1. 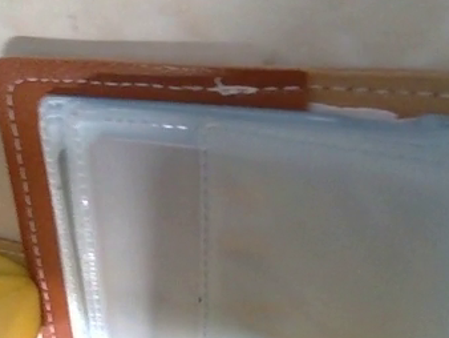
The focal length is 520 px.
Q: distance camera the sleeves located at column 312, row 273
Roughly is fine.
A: 8 centimetres.
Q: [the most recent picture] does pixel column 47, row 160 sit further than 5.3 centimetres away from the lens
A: Yes.
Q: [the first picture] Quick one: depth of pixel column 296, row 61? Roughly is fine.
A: 8 centimetres.
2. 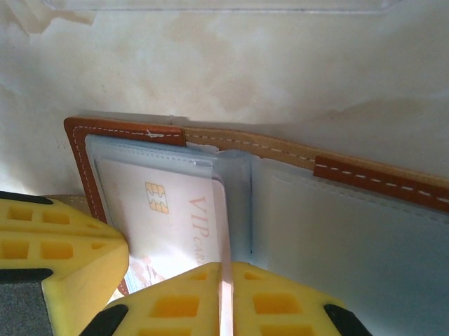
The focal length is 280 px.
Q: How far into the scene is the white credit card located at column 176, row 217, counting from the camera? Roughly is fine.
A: 10 centimetres.
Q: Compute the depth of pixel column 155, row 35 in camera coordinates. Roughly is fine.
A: 8 centimetres.
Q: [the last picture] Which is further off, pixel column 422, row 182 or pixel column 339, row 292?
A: Pixel column 339, row 292.
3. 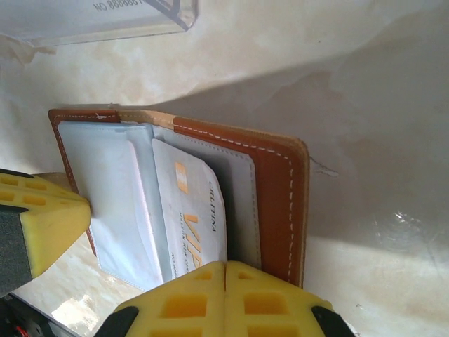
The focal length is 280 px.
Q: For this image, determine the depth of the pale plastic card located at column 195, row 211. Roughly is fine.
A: 10 centimetres.
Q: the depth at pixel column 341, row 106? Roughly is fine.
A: 8 centimetres.
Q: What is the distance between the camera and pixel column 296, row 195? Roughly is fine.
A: 7 centimetres.
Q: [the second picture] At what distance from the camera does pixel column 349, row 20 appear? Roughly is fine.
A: 6 centimetres.
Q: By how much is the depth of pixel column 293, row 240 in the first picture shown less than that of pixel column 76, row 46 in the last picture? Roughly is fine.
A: 5 centimetres.
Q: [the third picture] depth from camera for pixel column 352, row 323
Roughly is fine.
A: 11 centimetres.
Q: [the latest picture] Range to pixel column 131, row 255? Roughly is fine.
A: 15 centimetres.
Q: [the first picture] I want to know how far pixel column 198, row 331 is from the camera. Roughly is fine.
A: 9 centimetres.
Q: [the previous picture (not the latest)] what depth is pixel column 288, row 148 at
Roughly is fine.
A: 8 centimetres.
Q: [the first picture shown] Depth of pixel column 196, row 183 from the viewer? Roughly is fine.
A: 8 centimetres.
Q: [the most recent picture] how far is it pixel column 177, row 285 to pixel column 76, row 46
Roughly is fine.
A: 12 centimetres.
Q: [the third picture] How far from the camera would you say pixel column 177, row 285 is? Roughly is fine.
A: 7 centimetres.
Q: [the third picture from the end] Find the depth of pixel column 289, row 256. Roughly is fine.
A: 8 centimetres.
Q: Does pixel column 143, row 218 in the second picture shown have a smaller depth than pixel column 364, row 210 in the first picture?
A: No.
